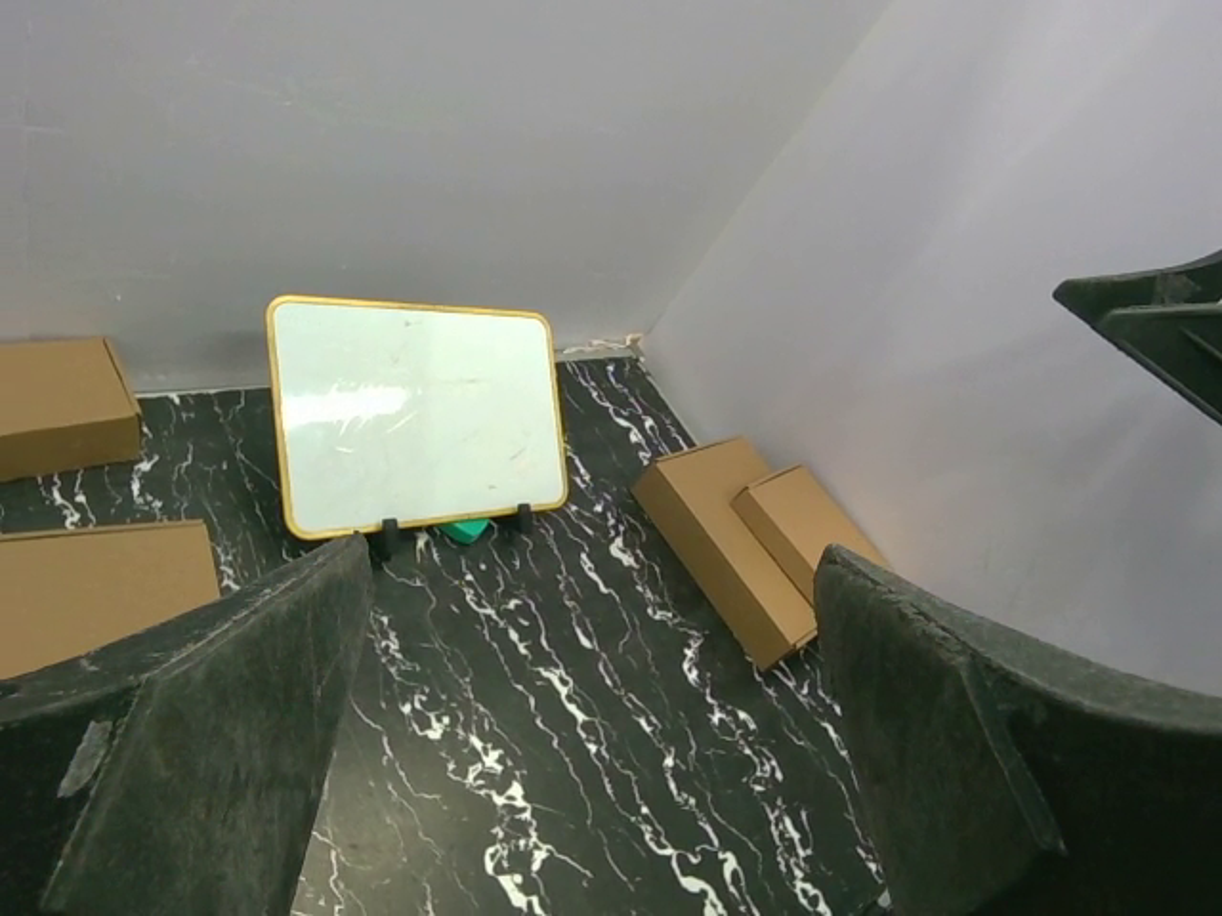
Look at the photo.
Width across the whiteboard, please.
1. 20.9 cm 2. 9.9 cm
1. 20.9 cm
Estimate the distance that separates the box at column 69, row 415 and the cardboard at column 787, row 510.
1. 33.1 cm 2. 71.3 cm
2. 71.3 cm
